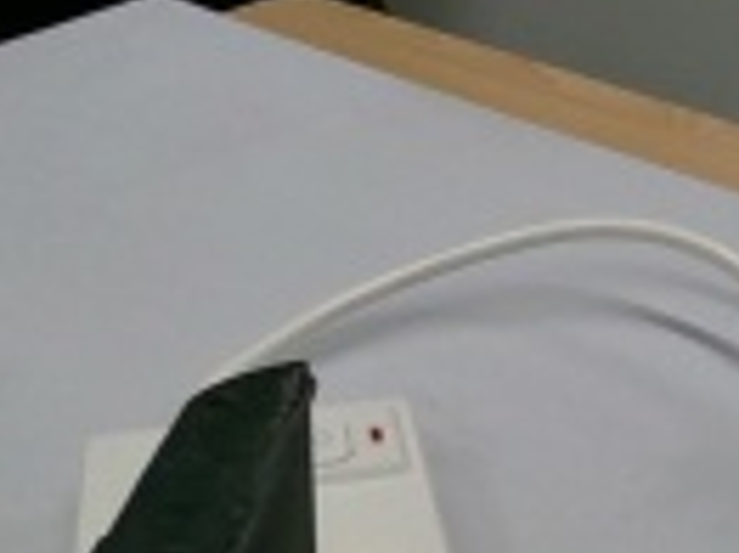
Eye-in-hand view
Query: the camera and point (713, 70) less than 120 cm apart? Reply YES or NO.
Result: NO
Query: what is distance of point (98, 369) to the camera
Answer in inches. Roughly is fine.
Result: about 15 in
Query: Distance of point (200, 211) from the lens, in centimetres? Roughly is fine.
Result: about 48 cm
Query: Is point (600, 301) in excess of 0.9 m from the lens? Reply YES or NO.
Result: NO
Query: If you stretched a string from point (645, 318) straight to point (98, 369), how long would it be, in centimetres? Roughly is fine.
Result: about 18 cm
